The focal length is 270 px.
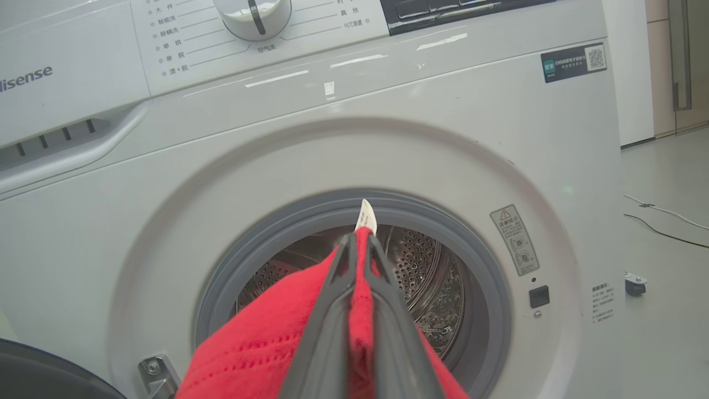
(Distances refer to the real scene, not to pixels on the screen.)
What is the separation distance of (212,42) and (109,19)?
0.077 m

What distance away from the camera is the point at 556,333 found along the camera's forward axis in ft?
0.883

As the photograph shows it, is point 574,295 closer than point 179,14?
No

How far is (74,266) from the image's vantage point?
0.684 feet

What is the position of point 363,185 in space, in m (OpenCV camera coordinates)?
(0.007, -0.024, 0.236)

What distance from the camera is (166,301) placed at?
23.1cm

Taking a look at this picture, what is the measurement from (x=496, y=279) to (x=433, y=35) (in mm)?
227

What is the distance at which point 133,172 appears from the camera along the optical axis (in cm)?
20.4

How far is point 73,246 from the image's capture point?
0.206 meters

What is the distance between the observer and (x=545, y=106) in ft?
0.756

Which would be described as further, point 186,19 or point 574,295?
point 574,295

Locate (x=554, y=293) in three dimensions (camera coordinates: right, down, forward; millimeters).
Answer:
(197, 80, 263)

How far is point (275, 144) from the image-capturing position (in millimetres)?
213

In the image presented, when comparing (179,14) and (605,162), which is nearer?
(179,14)

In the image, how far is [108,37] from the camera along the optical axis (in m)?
0.185

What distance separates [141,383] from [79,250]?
13.5cm

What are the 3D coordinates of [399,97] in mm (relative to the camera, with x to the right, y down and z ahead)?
(35, -92, 213)

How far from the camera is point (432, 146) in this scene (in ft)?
0.756

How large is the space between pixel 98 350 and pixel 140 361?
3.5 cm

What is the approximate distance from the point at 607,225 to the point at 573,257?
47 mm

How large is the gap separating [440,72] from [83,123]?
280 millimetres
